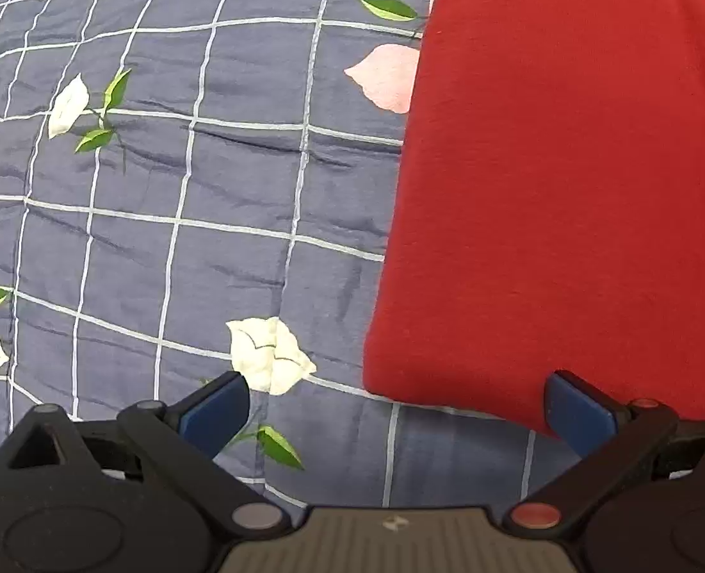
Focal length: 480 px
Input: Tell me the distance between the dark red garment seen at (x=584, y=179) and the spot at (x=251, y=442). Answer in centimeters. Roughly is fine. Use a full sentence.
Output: The vector from the dark red garment seen at (x=584, y=179) to the spot at (x=251, y=442) has a length of 21 cm.
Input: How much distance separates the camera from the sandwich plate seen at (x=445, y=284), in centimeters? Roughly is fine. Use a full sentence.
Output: This photo doesn't show any sandwich plate.
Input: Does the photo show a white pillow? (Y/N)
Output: N.
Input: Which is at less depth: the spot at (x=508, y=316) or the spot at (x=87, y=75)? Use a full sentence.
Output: Between the spot at (x=508, y=316) and the spot at (x=87, y=75), the lens is nearest to the spot at (x=508, y=316).
